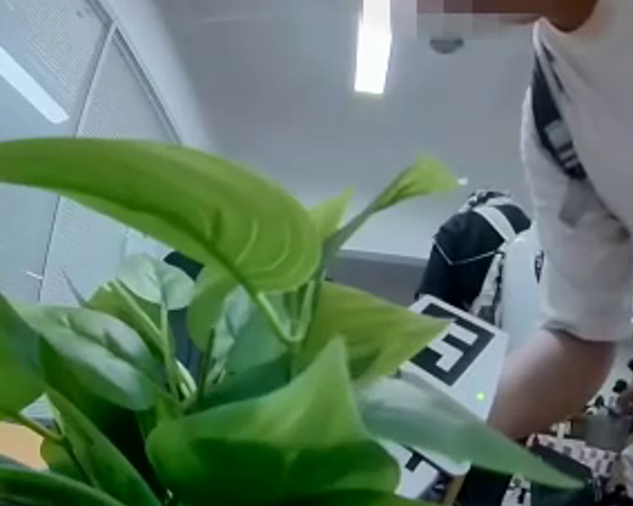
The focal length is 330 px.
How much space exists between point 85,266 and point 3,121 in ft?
2.153

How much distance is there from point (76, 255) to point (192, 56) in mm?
2193

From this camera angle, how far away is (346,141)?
10.585ft

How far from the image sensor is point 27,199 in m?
0.864

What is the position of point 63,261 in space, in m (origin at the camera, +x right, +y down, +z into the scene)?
(-0.913, -0.024, 1.040)

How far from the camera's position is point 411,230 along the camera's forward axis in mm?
3298

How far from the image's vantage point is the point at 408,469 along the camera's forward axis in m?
0.172

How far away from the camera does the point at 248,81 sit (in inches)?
119.27

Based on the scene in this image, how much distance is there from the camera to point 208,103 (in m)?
3.130

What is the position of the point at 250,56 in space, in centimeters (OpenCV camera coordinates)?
(-42.5, -166.7, 286.7)

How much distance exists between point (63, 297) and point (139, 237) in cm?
71.2

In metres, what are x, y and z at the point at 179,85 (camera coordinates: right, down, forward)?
(-0.881, -1.276, 2.383)

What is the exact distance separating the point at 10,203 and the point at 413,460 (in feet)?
3.881

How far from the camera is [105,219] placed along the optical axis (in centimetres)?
135.8

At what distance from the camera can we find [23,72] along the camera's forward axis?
84.6 cm

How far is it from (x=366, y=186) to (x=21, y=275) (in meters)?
3.021

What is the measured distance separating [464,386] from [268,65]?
320.9cm

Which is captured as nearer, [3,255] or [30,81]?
[3,255]

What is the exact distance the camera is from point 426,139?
305.8cm
